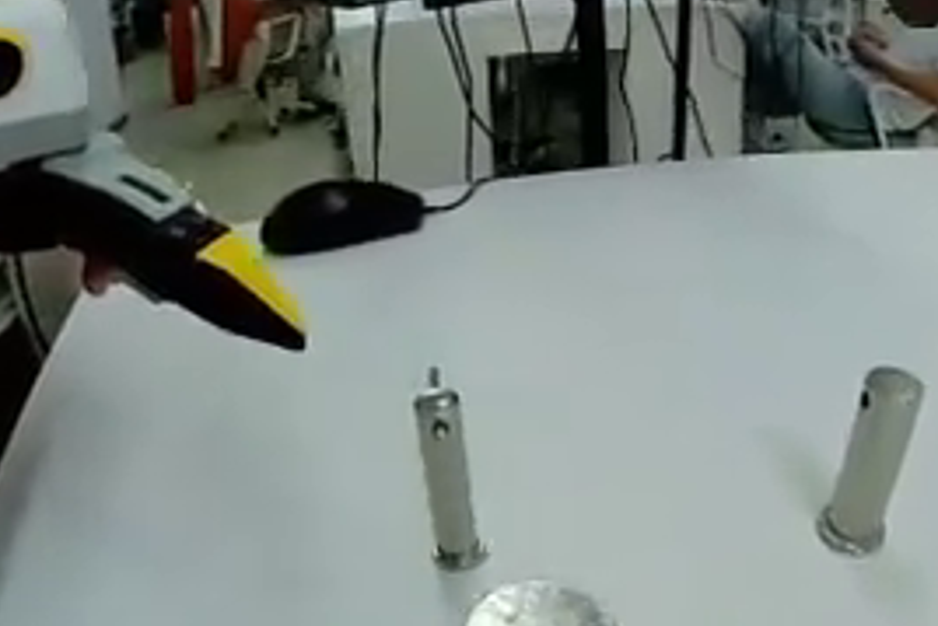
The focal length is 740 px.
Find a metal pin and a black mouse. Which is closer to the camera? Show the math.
Metal pin: at (439, 417), depth ~ 20.8 cm
Black mouse: at (330, 211), depth ~ 45.9 cm
Comparison: 20.8 < 45.9
Closer: metal pin
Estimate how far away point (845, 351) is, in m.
0.340
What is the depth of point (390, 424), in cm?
30.9
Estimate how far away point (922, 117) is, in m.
1.910
